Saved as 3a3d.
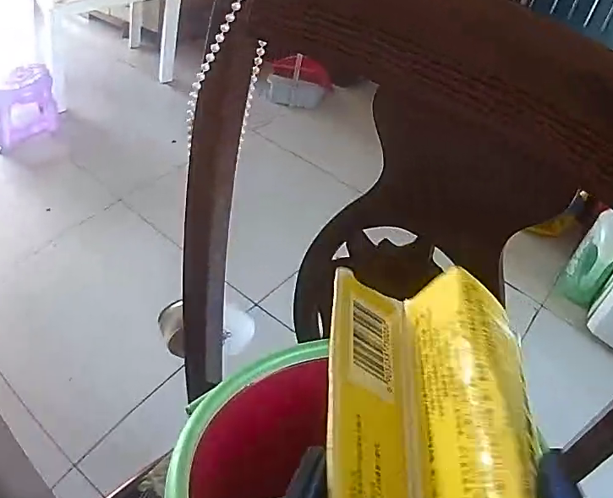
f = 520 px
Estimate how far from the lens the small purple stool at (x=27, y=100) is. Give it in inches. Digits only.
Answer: 65.9
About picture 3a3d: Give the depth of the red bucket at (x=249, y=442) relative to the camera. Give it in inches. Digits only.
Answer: 13.4
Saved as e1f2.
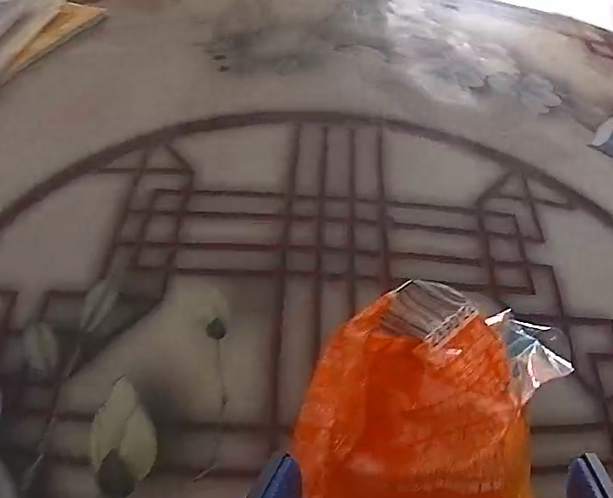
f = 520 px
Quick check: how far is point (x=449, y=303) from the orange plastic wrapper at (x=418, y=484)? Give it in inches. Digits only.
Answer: 1.9
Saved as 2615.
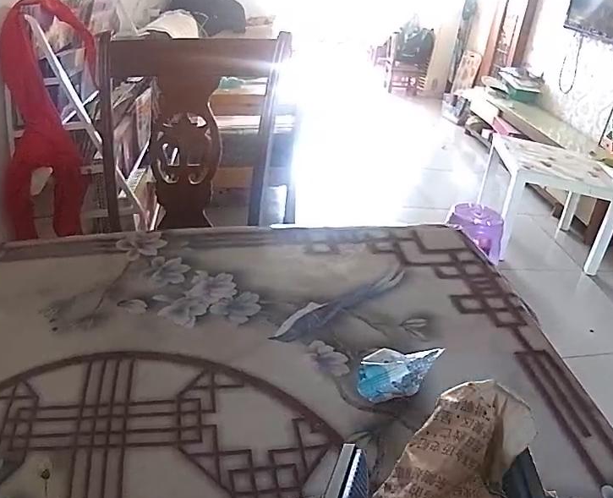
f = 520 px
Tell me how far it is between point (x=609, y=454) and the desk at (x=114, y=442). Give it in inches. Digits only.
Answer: 16.9
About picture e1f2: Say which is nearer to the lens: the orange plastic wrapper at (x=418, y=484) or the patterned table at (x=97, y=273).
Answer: orange plastic wrapper
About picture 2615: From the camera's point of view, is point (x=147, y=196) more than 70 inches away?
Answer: no
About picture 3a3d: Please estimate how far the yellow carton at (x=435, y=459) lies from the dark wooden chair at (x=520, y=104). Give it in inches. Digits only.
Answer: 9.1
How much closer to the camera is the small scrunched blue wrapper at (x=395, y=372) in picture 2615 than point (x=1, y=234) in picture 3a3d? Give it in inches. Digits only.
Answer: 38.5
